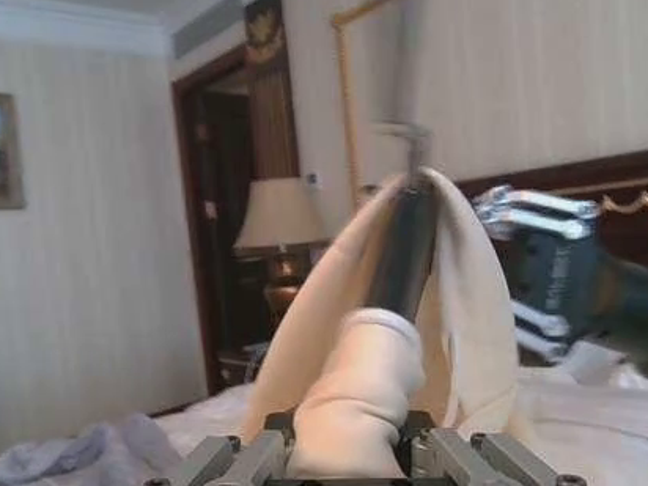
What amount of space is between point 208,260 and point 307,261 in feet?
3.335

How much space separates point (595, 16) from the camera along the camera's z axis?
1.929 metres

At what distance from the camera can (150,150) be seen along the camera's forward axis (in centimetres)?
375.3

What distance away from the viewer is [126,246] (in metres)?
3.614

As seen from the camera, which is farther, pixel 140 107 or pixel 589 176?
pixel 140 107

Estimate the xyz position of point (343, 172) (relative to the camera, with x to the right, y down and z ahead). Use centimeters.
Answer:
(8.6, -30.9, 277.5)

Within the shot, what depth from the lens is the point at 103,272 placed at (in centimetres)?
351.2

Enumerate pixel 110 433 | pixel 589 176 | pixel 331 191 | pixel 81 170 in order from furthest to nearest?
1. pixel 81 170
2. pixel 331 191
3. pixel 589 176
4. pixel 110 433

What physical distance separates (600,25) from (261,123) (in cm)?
168.3

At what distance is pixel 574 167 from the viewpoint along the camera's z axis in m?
1.953

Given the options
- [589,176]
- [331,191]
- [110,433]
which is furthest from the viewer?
[331,191]

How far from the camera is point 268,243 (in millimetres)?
2624

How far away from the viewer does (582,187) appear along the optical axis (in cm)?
194.2

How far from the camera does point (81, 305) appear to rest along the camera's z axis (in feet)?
11.195

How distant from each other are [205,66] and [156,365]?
176.6 cm

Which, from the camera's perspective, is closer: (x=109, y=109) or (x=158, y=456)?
(x=158, y=456)

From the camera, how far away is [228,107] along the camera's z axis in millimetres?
3867

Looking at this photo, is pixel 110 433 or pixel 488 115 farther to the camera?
pixel 488 115

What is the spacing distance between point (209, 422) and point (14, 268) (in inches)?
82.21

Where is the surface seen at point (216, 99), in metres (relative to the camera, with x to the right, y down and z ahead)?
(-0.662, -0.873, 3.853)

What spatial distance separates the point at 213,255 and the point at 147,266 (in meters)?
0.399

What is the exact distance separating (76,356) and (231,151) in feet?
4.983

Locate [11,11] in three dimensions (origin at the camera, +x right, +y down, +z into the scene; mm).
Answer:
(-1644, -1214, 3288)
